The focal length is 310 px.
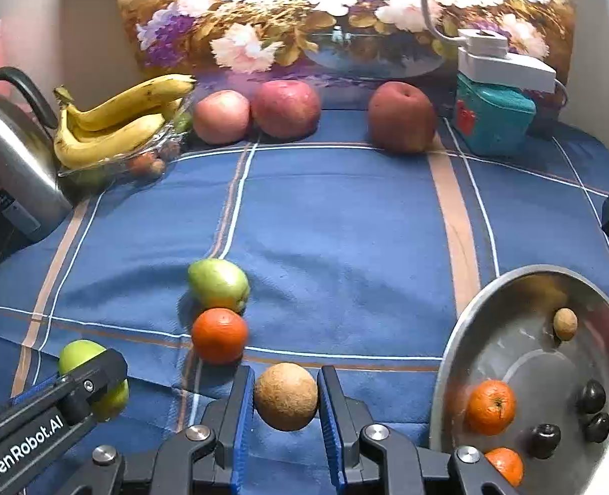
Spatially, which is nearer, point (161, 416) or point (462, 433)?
point (462, 433)

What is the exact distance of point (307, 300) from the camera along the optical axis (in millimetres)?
227

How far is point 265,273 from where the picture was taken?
0.244 meters

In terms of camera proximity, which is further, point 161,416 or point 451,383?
point 161,416

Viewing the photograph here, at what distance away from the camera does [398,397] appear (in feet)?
0.593

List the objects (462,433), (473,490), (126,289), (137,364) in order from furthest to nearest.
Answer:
(126,289) → (137,364) → (462,433) → (473,490)

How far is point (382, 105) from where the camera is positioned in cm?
28.0

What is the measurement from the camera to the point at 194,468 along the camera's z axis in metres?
0.059

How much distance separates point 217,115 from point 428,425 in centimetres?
35.5

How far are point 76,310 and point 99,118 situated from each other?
0.239 m

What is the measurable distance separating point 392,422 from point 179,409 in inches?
5.95

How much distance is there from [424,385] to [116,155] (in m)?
0.376

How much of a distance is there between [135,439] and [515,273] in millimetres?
315

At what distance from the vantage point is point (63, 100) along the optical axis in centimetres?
28.5

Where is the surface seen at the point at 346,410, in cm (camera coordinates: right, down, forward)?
(1.4, 4.9, 8.4)

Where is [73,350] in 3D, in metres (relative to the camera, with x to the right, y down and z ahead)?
(-0.126, 0.051, 0.125)

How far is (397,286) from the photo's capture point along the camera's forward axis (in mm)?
223

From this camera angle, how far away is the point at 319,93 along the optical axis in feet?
1.182

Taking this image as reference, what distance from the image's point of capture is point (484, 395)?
154mm

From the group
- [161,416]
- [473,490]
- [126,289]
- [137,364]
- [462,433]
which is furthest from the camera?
[126,289]

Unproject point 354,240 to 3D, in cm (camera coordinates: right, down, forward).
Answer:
(4.1, -0.6, 25.0)

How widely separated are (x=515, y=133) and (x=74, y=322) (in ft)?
1.678

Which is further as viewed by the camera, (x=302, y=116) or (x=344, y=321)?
(x=302, y=116)
